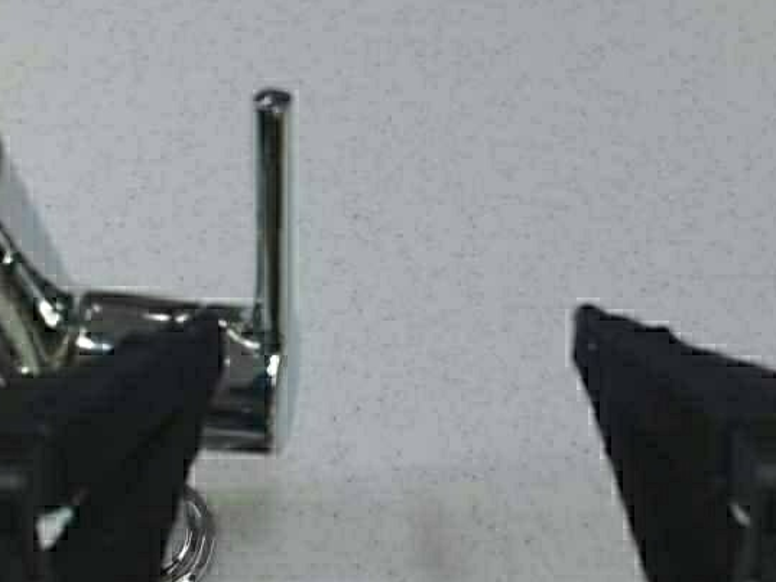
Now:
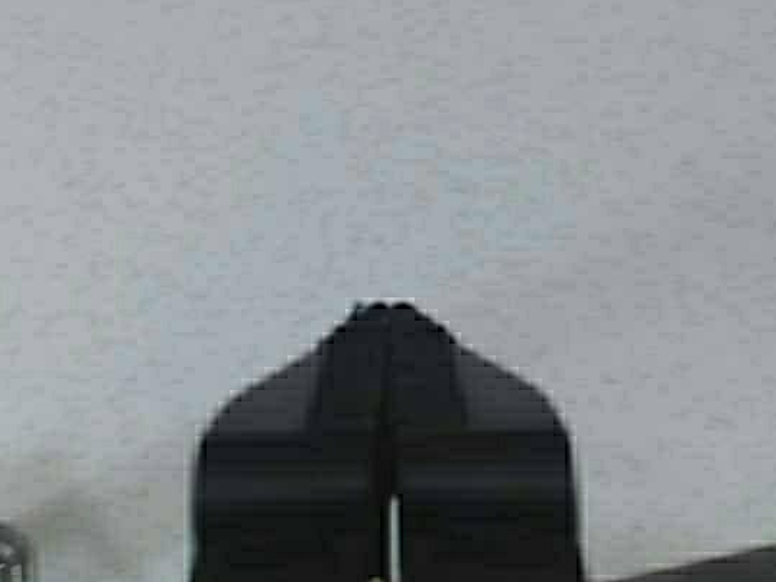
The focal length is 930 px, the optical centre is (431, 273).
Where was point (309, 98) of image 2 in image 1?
[600, 227]
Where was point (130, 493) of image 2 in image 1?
[352, 506]
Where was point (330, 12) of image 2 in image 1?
[635, 160]
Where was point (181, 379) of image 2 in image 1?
[424, 423]
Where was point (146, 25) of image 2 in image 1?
[470, 103]
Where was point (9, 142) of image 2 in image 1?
[322, 152]
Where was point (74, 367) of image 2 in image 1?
[330, 373]
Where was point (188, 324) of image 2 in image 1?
[443, 378]
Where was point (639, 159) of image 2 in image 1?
out of view
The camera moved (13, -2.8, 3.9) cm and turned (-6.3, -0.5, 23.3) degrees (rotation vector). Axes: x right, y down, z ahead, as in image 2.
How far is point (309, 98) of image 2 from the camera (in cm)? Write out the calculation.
Same point in image 1: (600, 227)
Lens distortion: small
Without the rotation = (600, 227) rotated by (6.3, 0.5, -23.3) degrees = (558, 60)
Disparity in x = 558 - 309 = 249 px
Pixels from centre = 558 - 431 = 127 px
Depth = (focal length × move right - pixels from centre × move ahead) / disparity = (930 × 13 - 127 × 3.9) / 249 = (12090 - 495.3) / 249 = 11594.7 / 249 = 46.6 cm
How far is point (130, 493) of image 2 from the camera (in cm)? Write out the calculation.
Same point in image 1: (352, 506)
Lens distortion: small
Without the rotation = (352, 506) rotated by (6.3, 0.5, -23.3) degrees = (438, 413)
Disparity in x = 438 - 130 = 308 px
Pixels from centre = 438 - 431 = 7 px
Depth = (focal length × move right - pixels from centre × move ahead) / disparity = (930 × 13 - 7 × 3.9) / 308 = (12090 - 27.3) / 308 = 12062.7 / 308 = 39.2 cm
